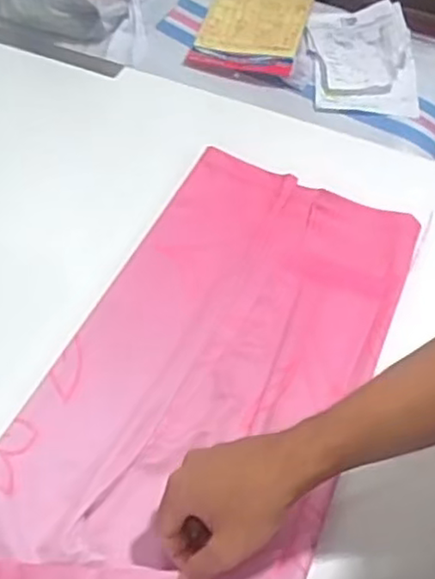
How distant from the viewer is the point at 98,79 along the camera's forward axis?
3.013 ft

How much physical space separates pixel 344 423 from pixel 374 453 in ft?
0.099

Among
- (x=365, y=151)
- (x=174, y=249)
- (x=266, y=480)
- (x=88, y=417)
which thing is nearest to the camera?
(x=266, y=480)

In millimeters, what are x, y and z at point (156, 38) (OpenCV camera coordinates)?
(-98, -406, 1058)

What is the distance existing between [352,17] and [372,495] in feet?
2.615

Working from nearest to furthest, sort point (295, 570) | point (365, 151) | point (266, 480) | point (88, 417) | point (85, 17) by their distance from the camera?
point (266, 480)
point (295, 570)
point (88, 417)
point (365, 151)
point (85, 17)

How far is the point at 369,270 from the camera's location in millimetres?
712

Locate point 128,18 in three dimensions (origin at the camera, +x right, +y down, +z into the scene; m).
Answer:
(-0.137, -0.420, 1.017)

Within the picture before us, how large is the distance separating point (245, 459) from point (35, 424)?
0.226 metres

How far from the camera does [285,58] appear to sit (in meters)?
1.009

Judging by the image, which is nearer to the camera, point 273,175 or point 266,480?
point 266,480

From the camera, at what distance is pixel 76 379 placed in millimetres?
662

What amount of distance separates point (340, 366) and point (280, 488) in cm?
20.7

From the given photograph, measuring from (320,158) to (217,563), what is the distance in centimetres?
46.4

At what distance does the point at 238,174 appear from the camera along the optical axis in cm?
79.0

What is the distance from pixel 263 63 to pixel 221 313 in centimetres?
49.4

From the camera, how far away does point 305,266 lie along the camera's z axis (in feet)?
2.359

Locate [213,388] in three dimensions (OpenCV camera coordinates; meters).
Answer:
(-0.001, 0.090, 0.655)

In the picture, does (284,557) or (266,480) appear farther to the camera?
(284,557)

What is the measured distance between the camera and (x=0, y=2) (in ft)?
3.441

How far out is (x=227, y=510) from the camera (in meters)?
0.480

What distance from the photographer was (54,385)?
2.161 feet

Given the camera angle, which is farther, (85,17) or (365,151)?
(85,17)
